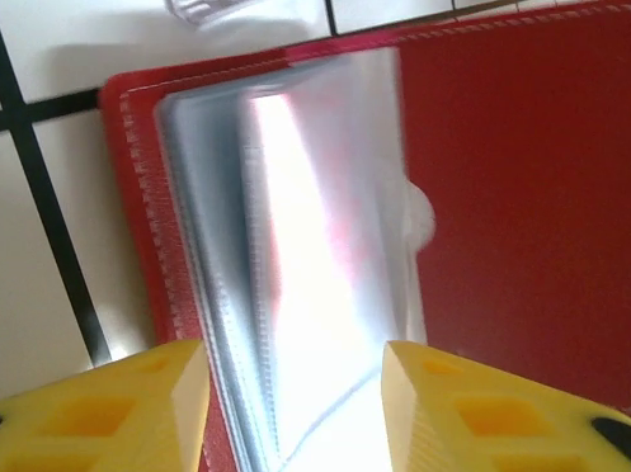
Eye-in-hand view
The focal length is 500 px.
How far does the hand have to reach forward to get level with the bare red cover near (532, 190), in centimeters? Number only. 5
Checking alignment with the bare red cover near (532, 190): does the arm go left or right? right
